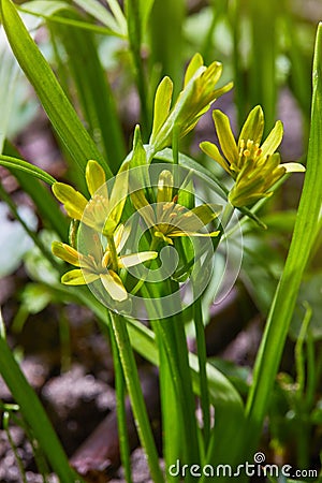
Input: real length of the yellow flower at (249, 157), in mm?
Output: 26 millimeters
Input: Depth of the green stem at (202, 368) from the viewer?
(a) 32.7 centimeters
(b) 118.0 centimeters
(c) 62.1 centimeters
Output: (a) 32.7 centimeters
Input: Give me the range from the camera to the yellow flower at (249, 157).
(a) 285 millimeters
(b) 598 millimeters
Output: (a) 285 millimeters
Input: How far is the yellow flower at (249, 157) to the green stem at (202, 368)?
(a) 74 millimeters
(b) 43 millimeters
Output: (a) 74 millimeters
